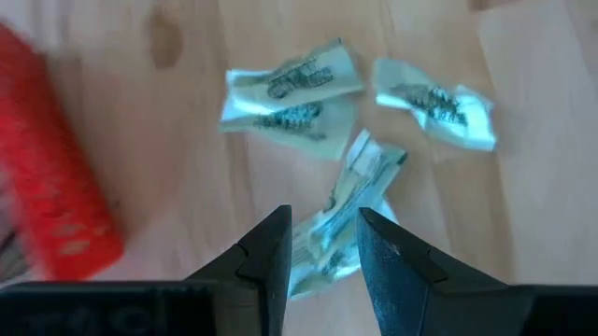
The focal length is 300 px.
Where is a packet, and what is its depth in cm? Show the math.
Location: (451, 112)
Edge pixels: (373, 79), (492, 129)
Size in the image = √((492 - 373)² + (129 - 79)²) = 129 px
True size ≈ 5.7 cm
Distance from the camera = focal length · true size / size in the image = 300 · 5.7 / 129 = 13.3 cm
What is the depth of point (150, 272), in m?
0.144
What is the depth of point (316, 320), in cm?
13.5
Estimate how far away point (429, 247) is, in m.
0.074
